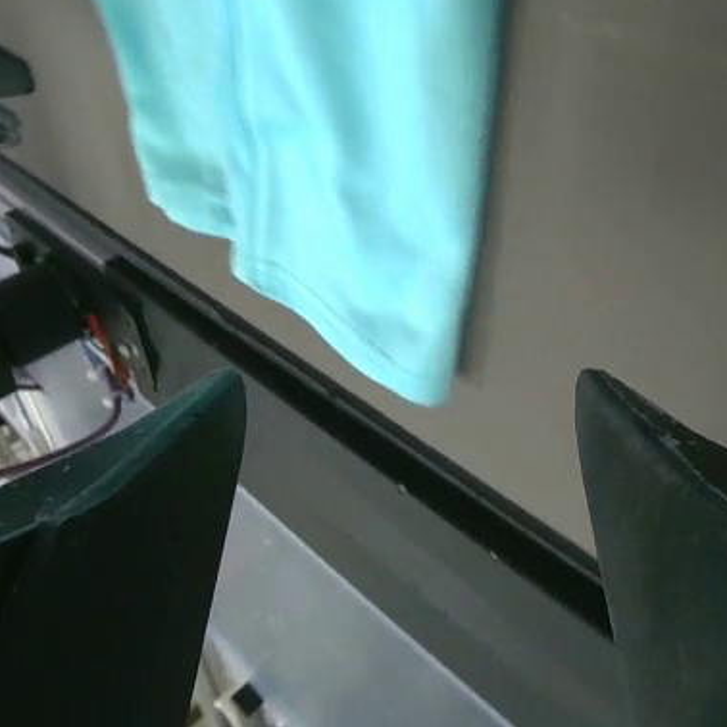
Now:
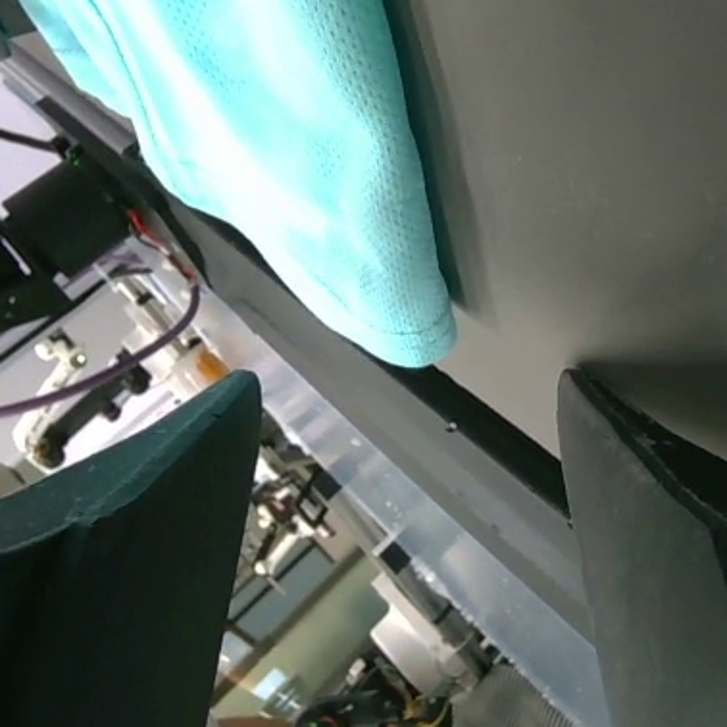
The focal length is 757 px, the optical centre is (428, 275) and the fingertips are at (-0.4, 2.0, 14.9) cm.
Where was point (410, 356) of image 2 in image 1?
[425, 394]
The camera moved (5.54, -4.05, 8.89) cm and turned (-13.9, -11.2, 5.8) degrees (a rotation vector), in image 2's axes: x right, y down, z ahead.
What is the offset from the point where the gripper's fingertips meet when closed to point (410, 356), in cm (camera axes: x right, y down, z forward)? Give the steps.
Match in image 1: (425, 394)
Lens distortion: small
Without the rotation = (425, 394) rotated by (13.9, 11.2, -5.8) degrees = (578, 202)
Shift in x = 578 - 410 = 168 px
Pixels from centre = 578 - 428 = 150 px
Depth = (focal length * move right - pixels from centre * move ahead) / shift = (757 * 5.54 - 150 * 8.89) / 168 = (4193.78 - 1333.5) / 168 = 2860.28 / 168 = 17.0 cm
Right of the camera = (x - centre x) * depth / focal length = (410 - 428) * 17.0 / 757 = -0.4 cm
Down from the camera = (y - centre y) * depth / focal length = (356 - 275) * 17.0 / 757 = 1.8 cm
Offset = (right, down, depth) - fingertips = (-0.4, 1.8, 17.0) - (-0.4, 2.0, 14.9) = (0.0, -0.2, 2.1) cm
Is that point where the fingertips would close? maybe
